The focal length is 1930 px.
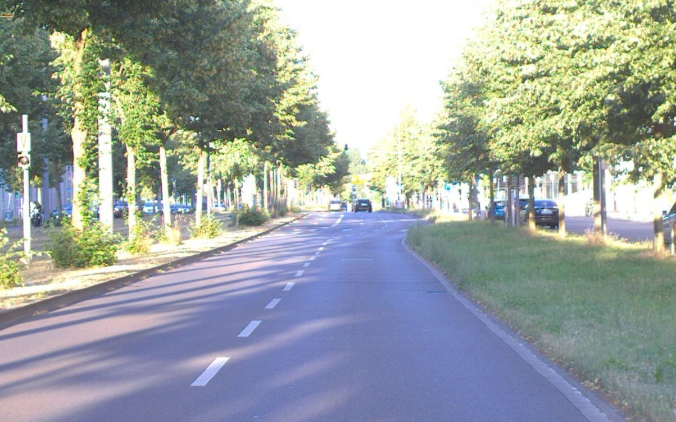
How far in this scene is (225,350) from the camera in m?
19.3

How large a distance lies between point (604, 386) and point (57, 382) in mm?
4424

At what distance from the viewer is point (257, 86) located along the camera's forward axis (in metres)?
61.1

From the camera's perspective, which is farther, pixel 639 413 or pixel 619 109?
pixel 619 109

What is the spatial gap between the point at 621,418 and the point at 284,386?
11.0ft

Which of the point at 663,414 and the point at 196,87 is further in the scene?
the point at 196,87

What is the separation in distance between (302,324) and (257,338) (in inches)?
97.6

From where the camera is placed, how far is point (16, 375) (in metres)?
16.5

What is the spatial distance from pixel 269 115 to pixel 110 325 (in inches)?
1822

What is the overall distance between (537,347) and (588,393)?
4.64m

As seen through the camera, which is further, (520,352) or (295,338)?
(295,338)

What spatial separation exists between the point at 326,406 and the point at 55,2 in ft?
48.4

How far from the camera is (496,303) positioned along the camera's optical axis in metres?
27.9

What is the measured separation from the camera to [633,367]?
50.6ft

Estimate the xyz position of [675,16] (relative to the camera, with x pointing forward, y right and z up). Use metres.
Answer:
(30.64, 5.38, 3.08)

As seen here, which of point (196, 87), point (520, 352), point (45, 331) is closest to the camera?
point (520, 352)

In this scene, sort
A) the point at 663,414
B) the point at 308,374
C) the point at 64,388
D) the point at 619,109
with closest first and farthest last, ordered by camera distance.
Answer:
the point at 663,414
the point at 64,388
the point at 308,374
the point at 619,109

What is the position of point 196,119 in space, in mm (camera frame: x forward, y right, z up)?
(57011, -4159, 2685)

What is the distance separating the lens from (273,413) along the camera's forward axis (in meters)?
13.4

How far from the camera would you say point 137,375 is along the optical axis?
1645cm

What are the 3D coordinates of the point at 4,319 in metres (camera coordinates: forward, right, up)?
(22.84, -3.94, -1.27)

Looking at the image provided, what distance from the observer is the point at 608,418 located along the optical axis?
12.9 m

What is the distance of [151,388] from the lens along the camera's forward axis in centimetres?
1526
